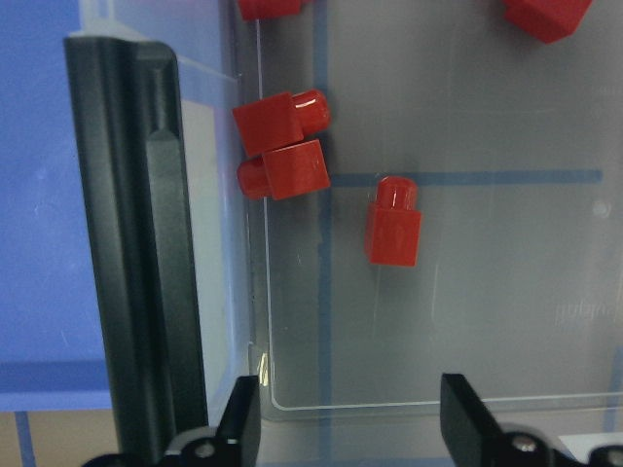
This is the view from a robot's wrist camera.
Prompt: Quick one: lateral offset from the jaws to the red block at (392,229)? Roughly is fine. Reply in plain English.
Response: For the fingers to line up with the red block at (392,229), the hand should shift 0.04 m right.

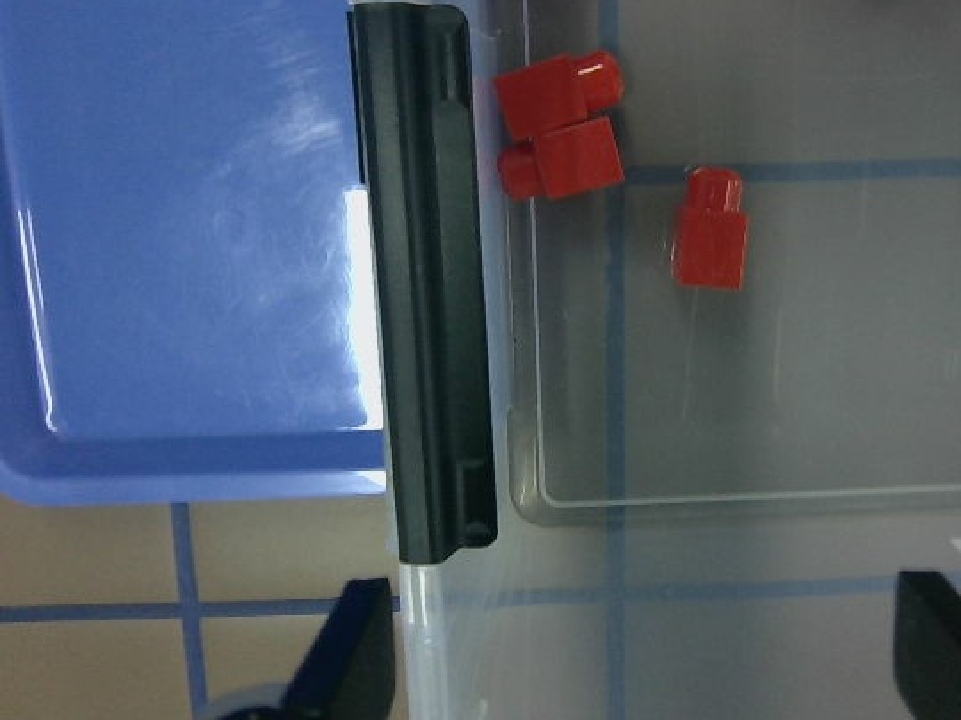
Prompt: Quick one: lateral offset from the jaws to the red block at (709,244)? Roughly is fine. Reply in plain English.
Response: For the fingers to line up with the red block at (709,244), the hand should shift 0.05 m right.

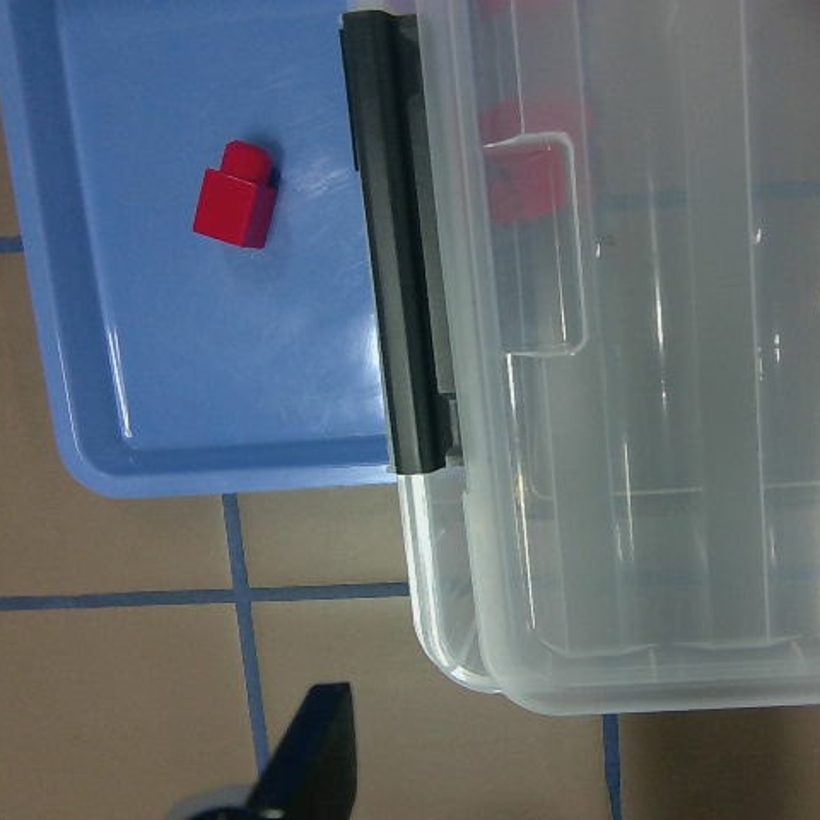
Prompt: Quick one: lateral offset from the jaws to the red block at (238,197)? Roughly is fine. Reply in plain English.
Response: For the fingers to line up with the red block at (238,197), the hand should shift 0.18 m left.

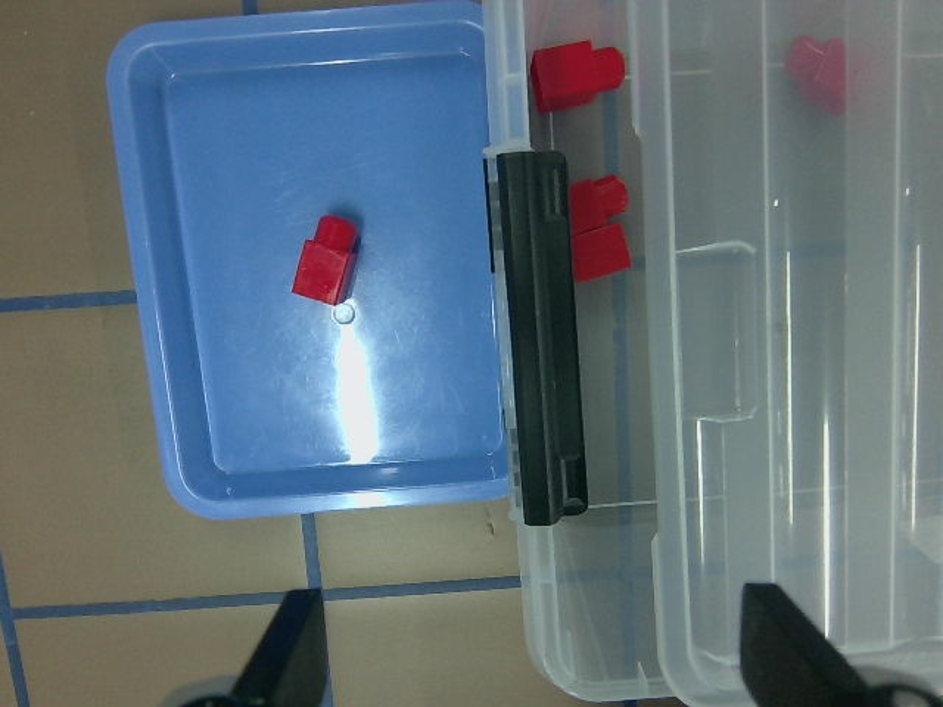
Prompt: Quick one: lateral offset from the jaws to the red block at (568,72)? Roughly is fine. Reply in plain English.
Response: For the fingers to line up with the red block at (568,72), the hand should shift 0.04 m right.

